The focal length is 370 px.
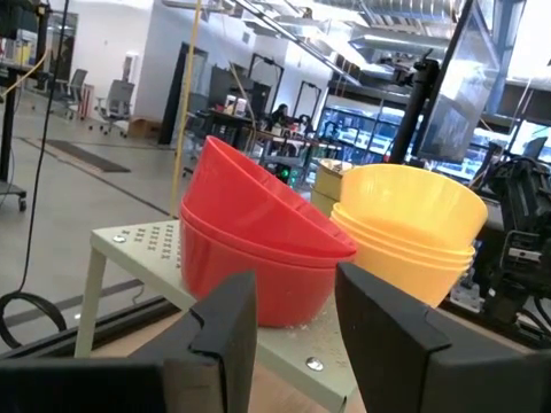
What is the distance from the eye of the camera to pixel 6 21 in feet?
6.501

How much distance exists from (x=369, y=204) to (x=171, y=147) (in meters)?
5.650

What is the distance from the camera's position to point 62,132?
183.26 inches

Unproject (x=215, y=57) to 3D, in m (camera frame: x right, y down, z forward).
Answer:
(-0.855, -2.091, 5.209)

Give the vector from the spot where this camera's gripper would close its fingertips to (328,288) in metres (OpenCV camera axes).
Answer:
(0.025, 0.026, 0.100)

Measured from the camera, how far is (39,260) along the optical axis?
197.1 centimetres

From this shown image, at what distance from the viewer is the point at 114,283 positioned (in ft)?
6.750

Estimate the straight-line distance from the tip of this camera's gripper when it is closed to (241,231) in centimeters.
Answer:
7.4

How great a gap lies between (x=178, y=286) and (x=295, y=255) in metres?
0.085

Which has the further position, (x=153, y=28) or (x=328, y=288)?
(x=153, y=28)

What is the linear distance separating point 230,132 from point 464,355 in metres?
4.401

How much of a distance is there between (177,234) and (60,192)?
3144 mm

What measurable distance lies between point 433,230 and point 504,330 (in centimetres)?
52.0

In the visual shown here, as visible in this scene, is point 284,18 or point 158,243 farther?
point 284,18

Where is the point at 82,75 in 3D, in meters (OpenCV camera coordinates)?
(-2.785, -1.891, 5.207)

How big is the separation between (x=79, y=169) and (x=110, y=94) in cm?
215.5

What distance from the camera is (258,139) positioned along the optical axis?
4483mm

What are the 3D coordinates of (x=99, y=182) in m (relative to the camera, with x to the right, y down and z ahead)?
(-1.666, -0.222, 3.427)

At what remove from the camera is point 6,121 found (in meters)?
2.346

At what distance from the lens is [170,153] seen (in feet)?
17.335

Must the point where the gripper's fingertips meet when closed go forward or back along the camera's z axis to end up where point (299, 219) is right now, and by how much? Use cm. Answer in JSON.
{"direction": "forward", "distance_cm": 7.5}

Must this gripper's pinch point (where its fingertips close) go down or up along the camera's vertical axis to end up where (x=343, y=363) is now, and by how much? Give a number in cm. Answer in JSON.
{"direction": "down", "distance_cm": 6.2}

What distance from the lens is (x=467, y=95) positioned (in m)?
1.207

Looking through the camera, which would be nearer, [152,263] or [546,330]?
[152,263]

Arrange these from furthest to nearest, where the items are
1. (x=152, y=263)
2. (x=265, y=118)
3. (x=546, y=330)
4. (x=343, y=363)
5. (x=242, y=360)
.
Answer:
1. (x=265, y=118)
2. (x=546, y=330)
3. (x=152, y=263)
4. (x=343, y=363)
5. (x=242, y=360)

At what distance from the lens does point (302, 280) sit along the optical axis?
0.194 m

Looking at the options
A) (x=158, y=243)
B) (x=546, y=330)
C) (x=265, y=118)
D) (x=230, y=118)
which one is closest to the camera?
(x=158, y=243)
